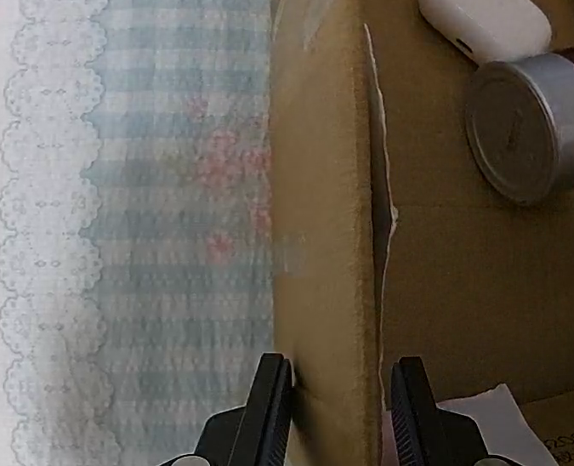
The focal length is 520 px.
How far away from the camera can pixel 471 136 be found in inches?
7.62

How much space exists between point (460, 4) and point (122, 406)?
0.635ft

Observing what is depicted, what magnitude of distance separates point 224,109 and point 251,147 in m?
0.018

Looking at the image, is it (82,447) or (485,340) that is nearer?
(82,447)

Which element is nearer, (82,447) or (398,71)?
(82,447)

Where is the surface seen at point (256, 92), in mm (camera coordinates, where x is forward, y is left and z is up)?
(193, 12, 53)

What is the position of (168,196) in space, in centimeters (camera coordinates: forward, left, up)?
(18.1, 4.2, 1.3)

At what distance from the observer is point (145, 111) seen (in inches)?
7.32

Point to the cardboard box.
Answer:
(326, 195)

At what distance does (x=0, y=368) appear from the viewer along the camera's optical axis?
0.161 meters

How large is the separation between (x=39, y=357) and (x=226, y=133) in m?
0.104

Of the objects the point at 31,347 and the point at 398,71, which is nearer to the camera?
the point at 31,347

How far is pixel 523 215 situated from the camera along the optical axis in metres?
0.199

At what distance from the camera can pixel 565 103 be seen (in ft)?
0.500

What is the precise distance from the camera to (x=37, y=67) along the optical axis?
185mm

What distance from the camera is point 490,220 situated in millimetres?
198

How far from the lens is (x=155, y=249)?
177 mm

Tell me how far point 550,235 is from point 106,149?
0.181 metres
